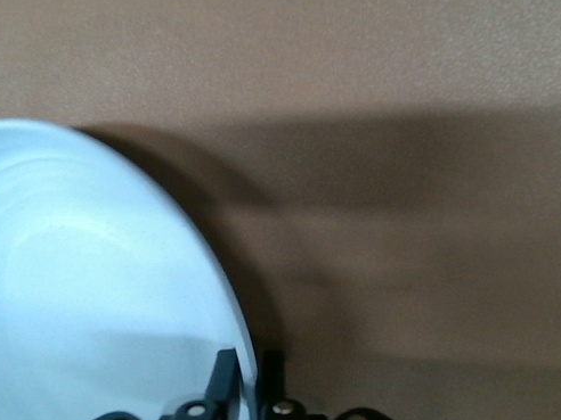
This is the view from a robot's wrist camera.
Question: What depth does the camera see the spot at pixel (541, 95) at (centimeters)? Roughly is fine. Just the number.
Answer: 12

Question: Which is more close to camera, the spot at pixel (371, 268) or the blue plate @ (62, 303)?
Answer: spot at pixel (371, 268)

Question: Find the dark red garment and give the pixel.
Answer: Not in view

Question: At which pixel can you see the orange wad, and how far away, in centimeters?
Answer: Orange wad not visible

